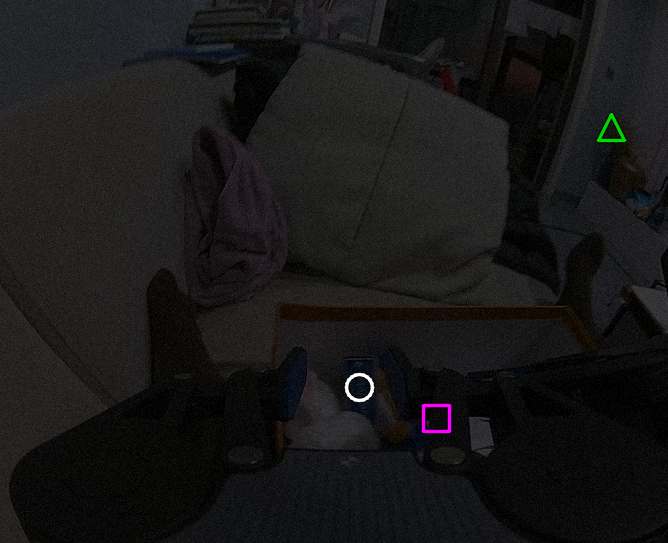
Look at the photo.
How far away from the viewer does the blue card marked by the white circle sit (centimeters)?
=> 26.3
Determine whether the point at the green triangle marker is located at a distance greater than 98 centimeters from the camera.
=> yes
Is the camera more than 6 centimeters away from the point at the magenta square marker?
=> yes
